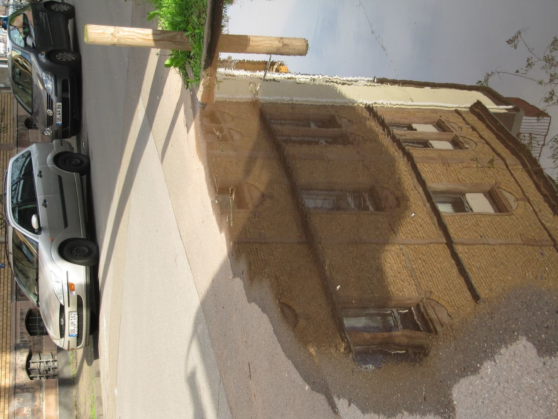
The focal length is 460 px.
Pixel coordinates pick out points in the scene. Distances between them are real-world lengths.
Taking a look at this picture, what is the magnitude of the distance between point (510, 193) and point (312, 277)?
1.64 meters

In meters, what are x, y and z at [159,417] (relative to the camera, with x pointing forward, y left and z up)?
(5.95, 1.56, -2.71)

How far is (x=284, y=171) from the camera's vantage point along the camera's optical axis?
3.69 metres

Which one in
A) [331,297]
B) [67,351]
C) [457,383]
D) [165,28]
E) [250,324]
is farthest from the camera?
[67,351]

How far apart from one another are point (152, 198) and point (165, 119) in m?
1.14

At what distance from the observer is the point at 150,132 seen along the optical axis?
648cm

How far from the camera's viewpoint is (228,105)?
15.4 feet

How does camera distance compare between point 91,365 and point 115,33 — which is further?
point 91,365

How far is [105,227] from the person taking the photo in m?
8.30

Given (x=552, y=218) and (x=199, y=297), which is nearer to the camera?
(x=552, y=218)

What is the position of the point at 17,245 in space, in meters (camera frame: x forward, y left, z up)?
(8.33, 4.77, -0.66)

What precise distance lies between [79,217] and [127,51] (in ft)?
10.7

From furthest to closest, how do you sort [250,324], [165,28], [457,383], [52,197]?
[52,197] → [165,28] → [250,324] → [457,383]

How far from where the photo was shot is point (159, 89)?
6.12m

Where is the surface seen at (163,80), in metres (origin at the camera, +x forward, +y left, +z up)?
(5.96, 1.50, 1.69)

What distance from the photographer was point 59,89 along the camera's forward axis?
351 inches

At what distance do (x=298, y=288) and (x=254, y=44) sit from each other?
2.23m

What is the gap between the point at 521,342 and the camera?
205 centimetres

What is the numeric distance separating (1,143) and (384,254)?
50.2 ft

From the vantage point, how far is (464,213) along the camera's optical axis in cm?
227

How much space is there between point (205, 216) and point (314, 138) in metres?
2.03

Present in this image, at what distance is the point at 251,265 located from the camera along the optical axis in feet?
13.9

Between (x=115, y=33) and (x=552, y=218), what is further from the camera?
(x=115, y=33)
